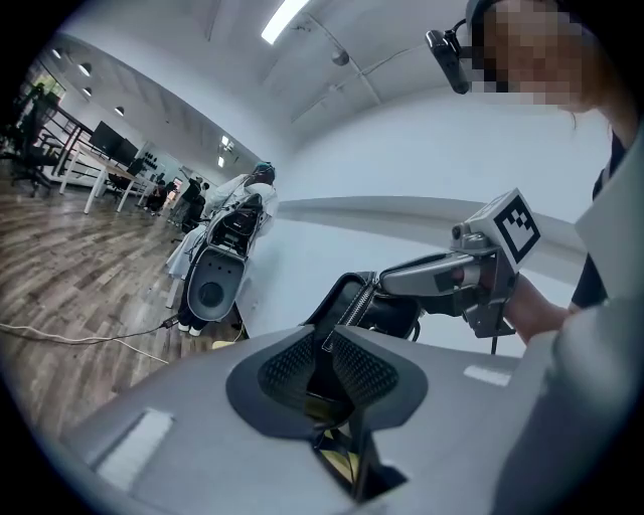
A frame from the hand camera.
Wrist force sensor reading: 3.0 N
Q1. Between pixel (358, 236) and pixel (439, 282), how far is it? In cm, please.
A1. ~86.4 centimetres.

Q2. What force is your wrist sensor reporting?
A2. My wrist sensor is reporting a force of 3.0 N.

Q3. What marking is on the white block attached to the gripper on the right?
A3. A black and white square-grid marker

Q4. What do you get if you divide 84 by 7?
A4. Dividing 84 by 7 gives 12.

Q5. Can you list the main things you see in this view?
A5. Grippers, people, desks, monitors, chairs, ceiling lights, a zippered black item

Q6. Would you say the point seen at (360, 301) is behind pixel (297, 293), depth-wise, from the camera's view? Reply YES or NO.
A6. NO.

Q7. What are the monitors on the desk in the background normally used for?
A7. Displaying a computer's screen

